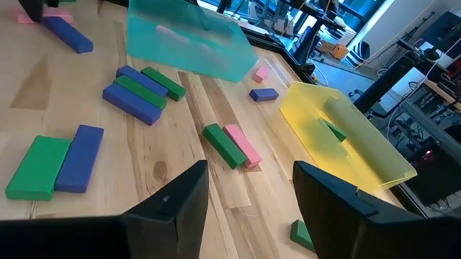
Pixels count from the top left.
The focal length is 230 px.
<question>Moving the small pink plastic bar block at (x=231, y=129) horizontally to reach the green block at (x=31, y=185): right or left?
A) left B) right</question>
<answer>A</answer>
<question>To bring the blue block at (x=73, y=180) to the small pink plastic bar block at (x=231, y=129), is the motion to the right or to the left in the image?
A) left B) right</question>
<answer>B</answer>
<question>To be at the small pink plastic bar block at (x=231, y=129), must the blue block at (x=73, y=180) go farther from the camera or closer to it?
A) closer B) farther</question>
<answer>B</answer>
